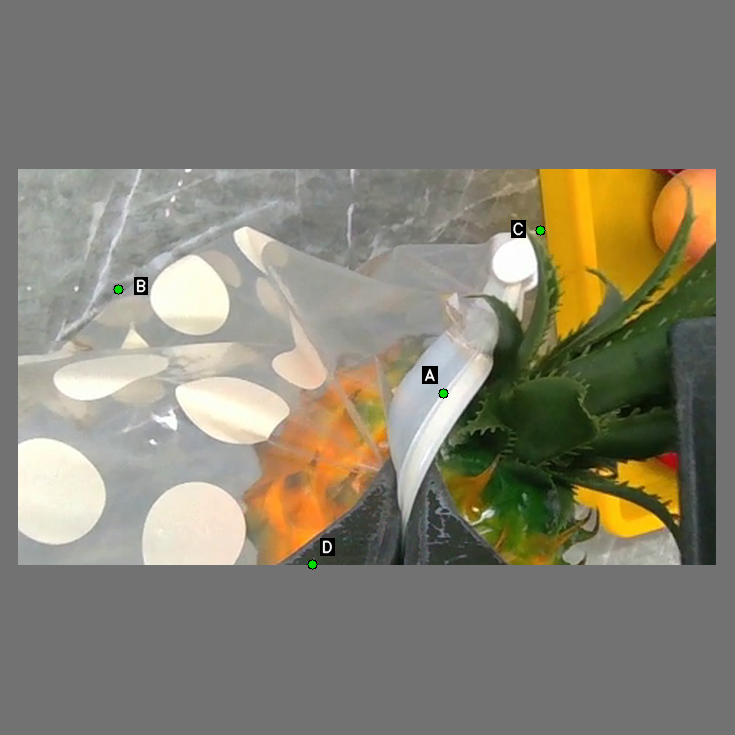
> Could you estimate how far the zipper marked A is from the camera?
14.0 centimetres.
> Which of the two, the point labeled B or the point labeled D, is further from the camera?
The point labeled B.
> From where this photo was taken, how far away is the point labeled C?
46.2 centimetres.
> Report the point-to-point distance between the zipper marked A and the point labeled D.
6.4 centimetres.
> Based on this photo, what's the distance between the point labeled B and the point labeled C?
29.1 centimetres.
